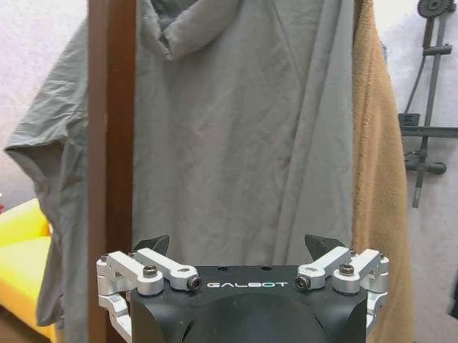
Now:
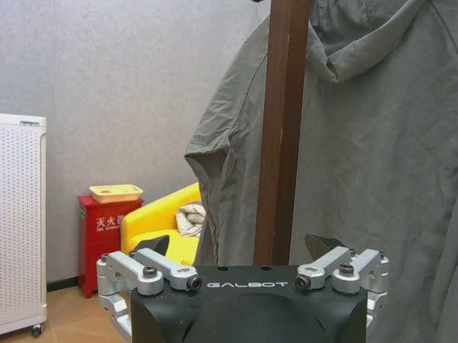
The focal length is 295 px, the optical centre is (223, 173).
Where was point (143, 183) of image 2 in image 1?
[2, 185]
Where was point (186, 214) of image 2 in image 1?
hidden
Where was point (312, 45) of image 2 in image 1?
[145, 14]
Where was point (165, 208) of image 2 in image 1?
[30, 214]
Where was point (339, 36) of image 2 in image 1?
[178, 7]
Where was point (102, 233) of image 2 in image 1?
out of view
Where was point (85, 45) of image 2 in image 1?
out of view
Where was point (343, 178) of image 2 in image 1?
[186, 172]
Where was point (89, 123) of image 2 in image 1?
out of view
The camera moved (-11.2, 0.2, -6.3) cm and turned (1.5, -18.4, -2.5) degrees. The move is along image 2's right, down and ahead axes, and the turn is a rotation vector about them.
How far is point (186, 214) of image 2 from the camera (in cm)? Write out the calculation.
In image 1: hidden, so can't triangulate
Depth ≈ 183.0 cm
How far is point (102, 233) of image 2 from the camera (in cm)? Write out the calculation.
In image 1: out of view, so can't triangulate
Depth ≈ 168.0 cm
